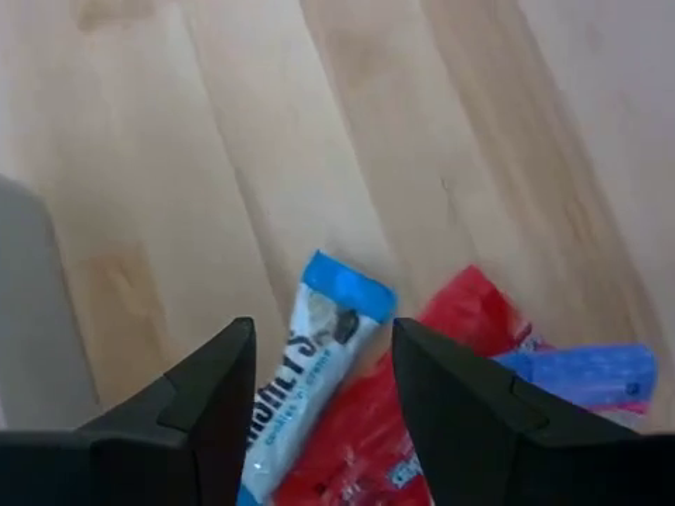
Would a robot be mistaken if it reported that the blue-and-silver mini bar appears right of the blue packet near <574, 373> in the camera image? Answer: yes
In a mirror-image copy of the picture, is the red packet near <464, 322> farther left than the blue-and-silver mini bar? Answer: yes
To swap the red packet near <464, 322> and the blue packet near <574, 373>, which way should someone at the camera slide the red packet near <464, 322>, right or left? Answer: right
